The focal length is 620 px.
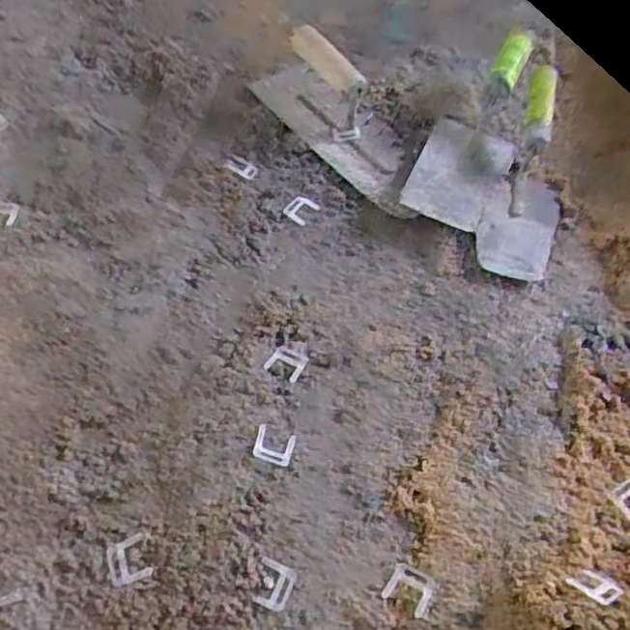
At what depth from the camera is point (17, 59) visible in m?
0.73

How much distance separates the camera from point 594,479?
0.50 meters

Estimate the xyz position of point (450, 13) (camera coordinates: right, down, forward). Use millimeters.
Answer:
(186, -414, 856)

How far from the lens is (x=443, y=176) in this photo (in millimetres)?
666

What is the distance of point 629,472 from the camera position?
506 millimetres

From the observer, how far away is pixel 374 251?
0.63 meters

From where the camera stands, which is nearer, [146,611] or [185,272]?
[146,611]

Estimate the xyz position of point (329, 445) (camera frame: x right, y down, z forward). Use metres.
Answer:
(0.012, 0.109, 0.518)

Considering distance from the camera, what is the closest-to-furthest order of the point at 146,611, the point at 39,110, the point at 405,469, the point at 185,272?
the point at 146,611
the point at 405,469
the point at 185,272
the point at 39,110

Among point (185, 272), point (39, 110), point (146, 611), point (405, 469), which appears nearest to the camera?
point (146, 611)

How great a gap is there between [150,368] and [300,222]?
0.726 feet

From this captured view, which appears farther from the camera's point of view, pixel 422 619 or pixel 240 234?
pixel 240 234

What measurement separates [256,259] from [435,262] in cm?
17.8

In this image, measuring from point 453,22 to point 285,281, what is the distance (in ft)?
1.70

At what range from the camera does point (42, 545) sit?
45.9 centimetres

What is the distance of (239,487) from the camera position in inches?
19.29

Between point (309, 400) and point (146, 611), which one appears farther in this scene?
point (309, 400)

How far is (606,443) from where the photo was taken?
1.706 feet

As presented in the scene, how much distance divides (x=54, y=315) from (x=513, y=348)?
1.351 feet

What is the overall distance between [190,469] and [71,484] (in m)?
0.09

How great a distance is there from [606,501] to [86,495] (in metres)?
0.41

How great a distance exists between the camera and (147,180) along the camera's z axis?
0.66m

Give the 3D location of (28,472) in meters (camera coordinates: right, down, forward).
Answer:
(-0.221, 0.122, 0.481)
